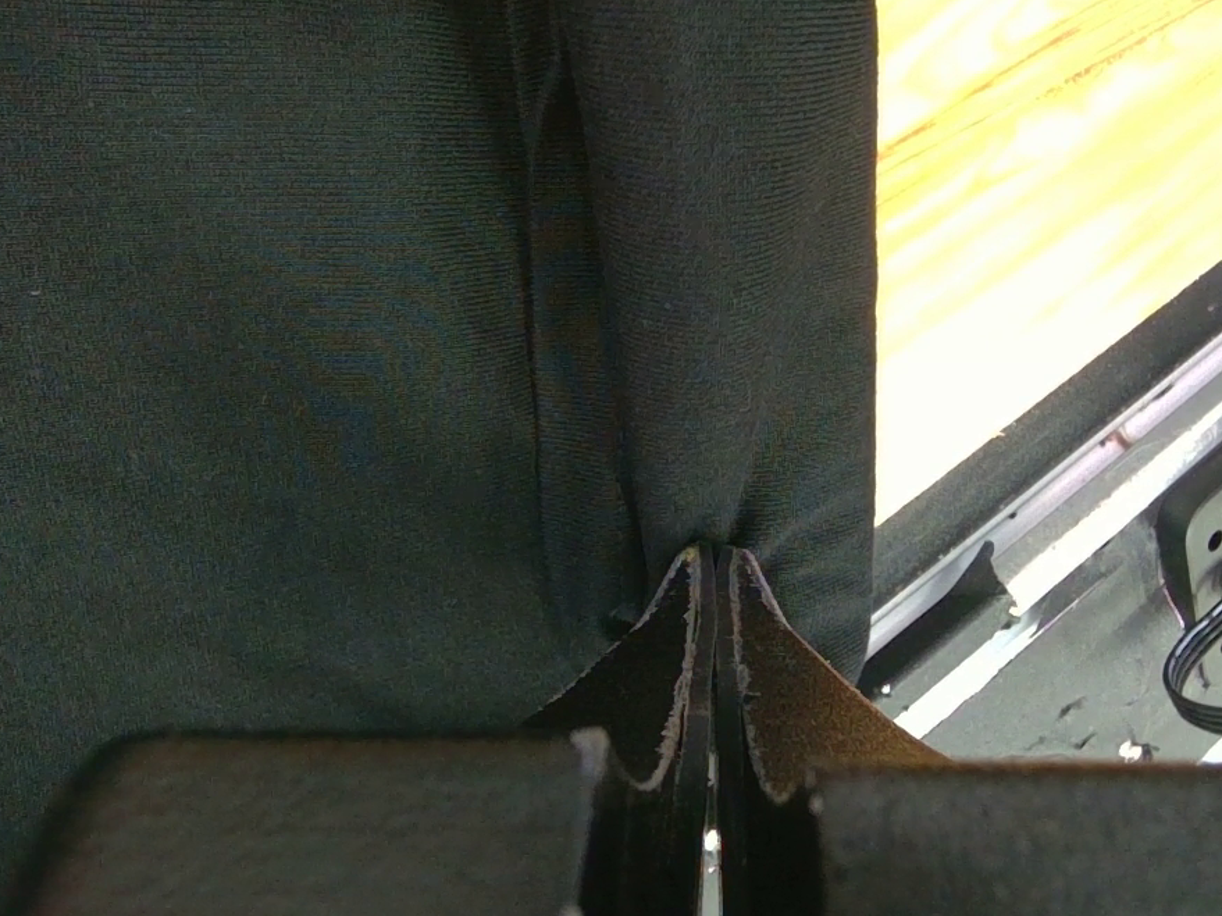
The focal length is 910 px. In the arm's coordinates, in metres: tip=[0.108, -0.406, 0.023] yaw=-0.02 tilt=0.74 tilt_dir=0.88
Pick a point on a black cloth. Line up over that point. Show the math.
Black cloth: at (346, 248)
Spot straight below the gripper: (669, 538)
Gap right in the image ~ -0.050 m
Gap up in the image ~ 0.053 m
Image right, in the arm's axes = (cos(yaw), sin(yaw)) = (cos(-0.02), sin(-0.02)) = (1.000, -0.020)
Image up, in the arm's axes = (-sin(yaw), cos(yaw)) = (0.020, 1.000)
Move = gap right * image right + gap up * image up = -0.050 * (1.000, -0.020) + 0.053 * (0.020, 1.000) = (-0.049, 0.054) m
Goal = tip + move = (0.108, -0.406) + (-0.049, 0.054) = (0.059, -0.352) m
Length of the move = sqrt((-0.049)**2 + 0.054**2) = 0.073 m
Lined up before moving (within 0.02 m)? 0.073 >= 0.02, so no
